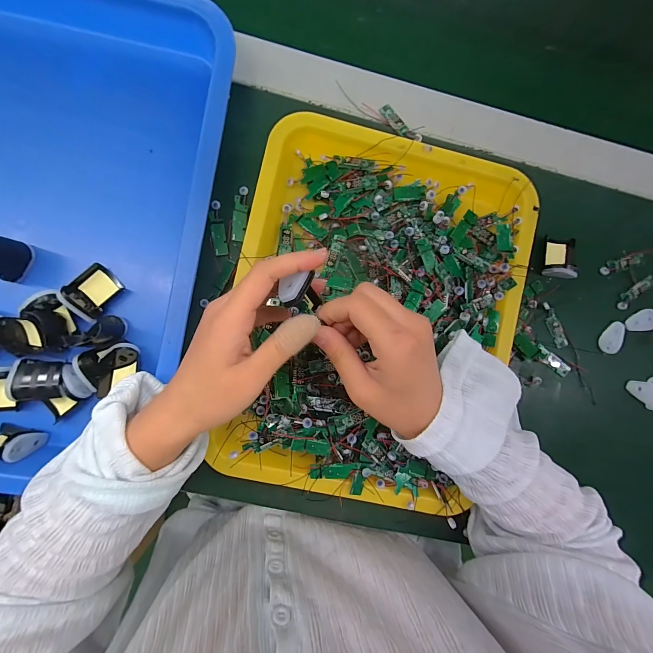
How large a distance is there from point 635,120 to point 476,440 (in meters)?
0.968

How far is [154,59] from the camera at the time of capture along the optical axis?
424 millimetres

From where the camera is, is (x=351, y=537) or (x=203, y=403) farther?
(x=351, y=537)

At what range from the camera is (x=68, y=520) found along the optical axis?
20.3cm

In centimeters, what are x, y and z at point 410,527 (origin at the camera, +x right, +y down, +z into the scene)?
(8.3, 19.8, 31.1)

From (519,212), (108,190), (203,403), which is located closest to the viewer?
(203,403)

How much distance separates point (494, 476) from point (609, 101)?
97.1 cm

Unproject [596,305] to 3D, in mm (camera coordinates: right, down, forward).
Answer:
(286, -22, 336)

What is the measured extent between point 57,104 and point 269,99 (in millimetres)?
307

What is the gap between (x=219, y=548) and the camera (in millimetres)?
269

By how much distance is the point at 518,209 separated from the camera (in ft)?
1.005

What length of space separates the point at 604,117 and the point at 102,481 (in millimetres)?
1153

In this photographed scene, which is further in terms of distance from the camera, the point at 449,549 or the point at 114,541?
the point at 449,549

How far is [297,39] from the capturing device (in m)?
0.350

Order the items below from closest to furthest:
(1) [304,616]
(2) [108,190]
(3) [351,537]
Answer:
(1) [304,616] → (3) [351,537] → (2) [108,190]

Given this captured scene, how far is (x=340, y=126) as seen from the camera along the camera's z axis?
0.939 feet

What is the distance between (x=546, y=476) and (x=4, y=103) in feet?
2.191

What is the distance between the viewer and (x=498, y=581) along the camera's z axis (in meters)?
0.238

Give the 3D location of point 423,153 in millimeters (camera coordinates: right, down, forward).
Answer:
(91, -161, 295)

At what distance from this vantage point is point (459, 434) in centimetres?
21.1

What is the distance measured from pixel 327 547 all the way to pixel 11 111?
588 mm

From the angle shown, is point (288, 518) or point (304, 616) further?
point (288, 518)

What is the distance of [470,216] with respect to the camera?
30.5 cm
